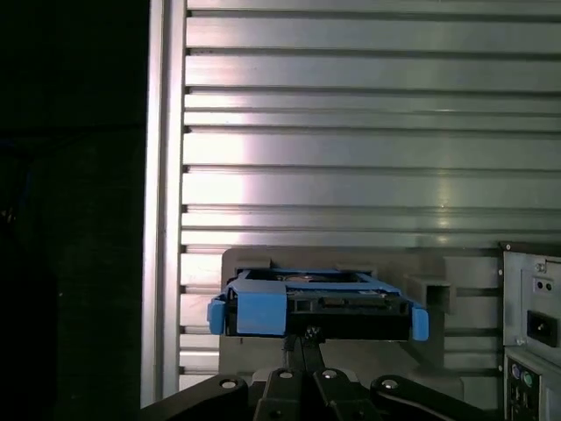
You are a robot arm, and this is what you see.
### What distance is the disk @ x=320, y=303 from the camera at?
19.0 centimeters.

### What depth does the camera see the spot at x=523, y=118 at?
34.8 centimeters.

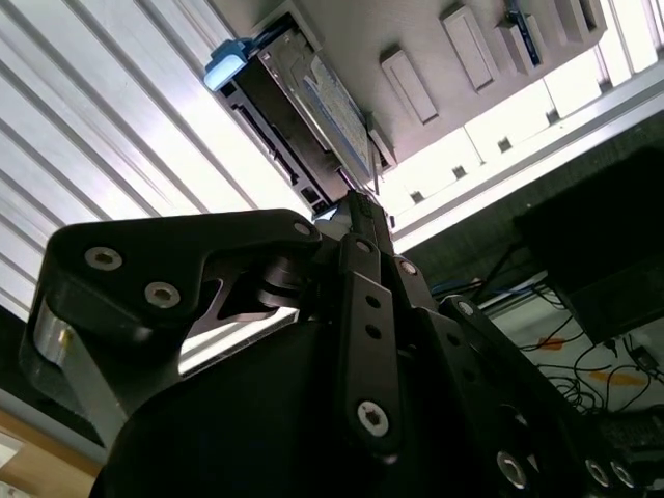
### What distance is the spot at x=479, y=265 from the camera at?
136.2 centimeters.

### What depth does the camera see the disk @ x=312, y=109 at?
17.9 centimeters.

